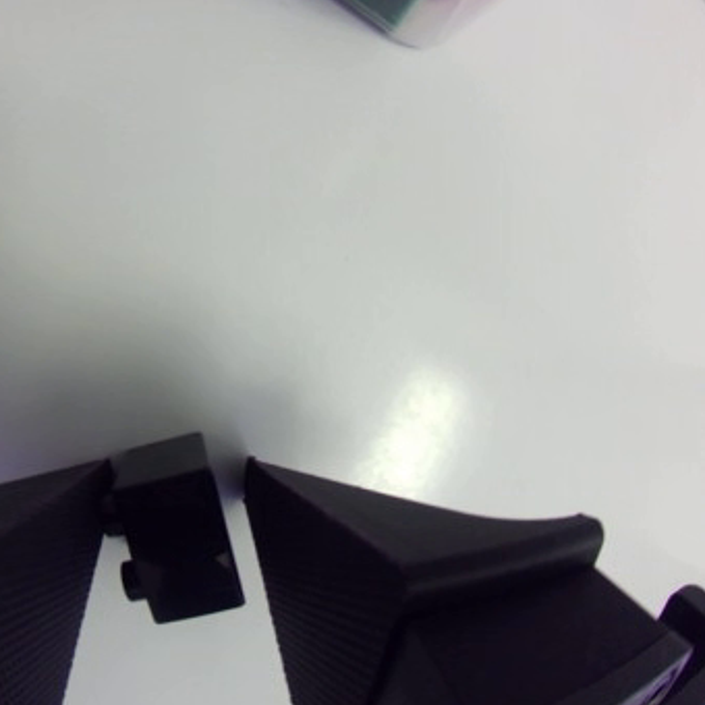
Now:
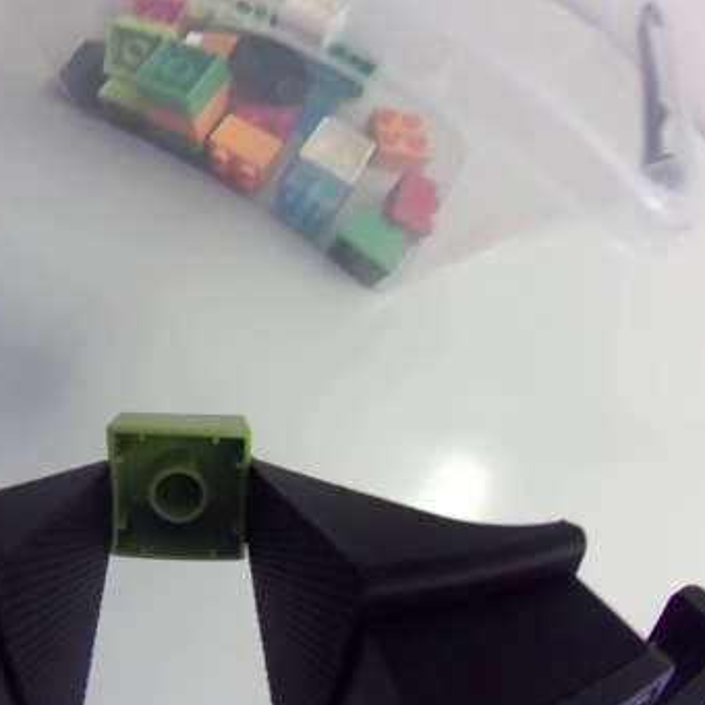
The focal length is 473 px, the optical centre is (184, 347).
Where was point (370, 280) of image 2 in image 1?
[383, 20]
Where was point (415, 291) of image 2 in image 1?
[455, 57]
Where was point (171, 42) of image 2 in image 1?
out of view
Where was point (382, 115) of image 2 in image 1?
out of view
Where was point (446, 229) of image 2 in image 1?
out of view
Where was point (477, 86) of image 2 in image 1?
out of view
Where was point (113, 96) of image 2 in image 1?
out of view
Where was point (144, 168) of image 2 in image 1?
out of view
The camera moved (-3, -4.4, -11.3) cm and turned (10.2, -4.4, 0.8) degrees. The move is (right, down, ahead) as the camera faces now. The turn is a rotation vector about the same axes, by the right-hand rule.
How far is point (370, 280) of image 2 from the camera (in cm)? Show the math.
Match in image 1: (383, 20)
Lens distortion: too large to triangulate
Depth by eye ≈ 22.5 cm
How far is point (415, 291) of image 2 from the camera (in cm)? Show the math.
Match in image 1: (455, 57)
Lens distortion: too large to triangulate
Depth by eye ≈ 23.4 cm
